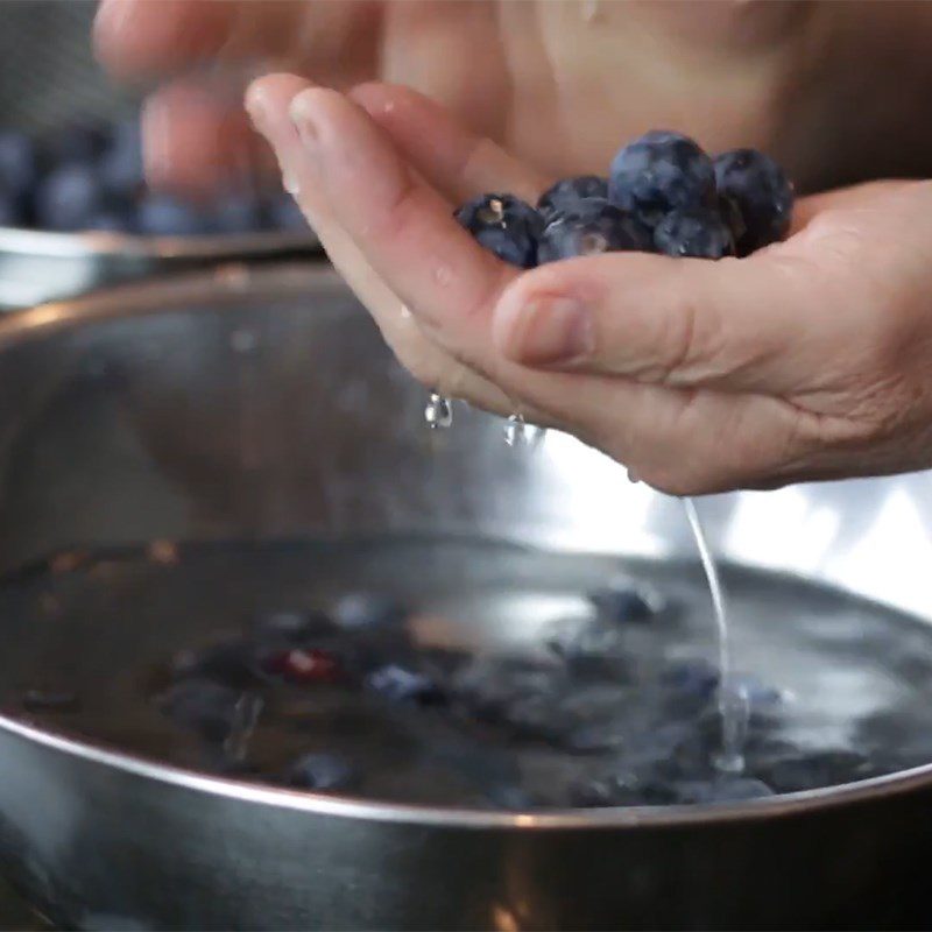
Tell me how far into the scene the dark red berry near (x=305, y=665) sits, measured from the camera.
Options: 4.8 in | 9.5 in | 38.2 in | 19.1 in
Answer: 19.1 in
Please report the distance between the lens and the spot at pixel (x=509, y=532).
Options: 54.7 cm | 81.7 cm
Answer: 54.7 cm
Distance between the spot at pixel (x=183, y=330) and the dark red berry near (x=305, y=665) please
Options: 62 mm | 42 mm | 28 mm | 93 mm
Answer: 93 mm
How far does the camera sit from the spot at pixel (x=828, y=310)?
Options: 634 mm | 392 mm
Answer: 392 mm
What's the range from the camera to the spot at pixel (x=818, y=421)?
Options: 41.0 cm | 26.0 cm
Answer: 41.0 cm
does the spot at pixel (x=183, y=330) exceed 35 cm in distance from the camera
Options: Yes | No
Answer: Yes
